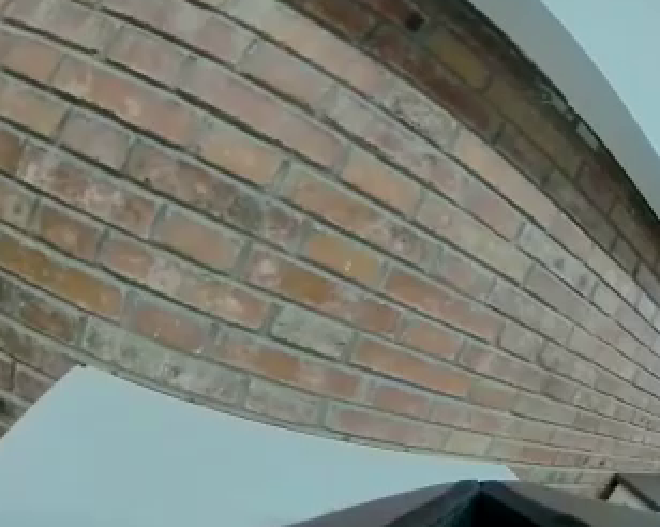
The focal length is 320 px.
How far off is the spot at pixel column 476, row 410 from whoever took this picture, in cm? Depth: 51.8 cm.
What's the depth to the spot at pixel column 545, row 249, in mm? I'd say 489 mm.
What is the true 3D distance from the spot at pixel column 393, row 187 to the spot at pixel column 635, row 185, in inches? Just about 21.2 in.
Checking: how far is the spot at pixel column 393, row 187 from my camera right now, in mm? 458 mm from the camera.
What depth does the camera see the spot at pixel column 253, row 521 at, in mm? It's about 302 mm away.
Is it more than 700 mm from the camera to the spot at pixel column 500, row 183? no
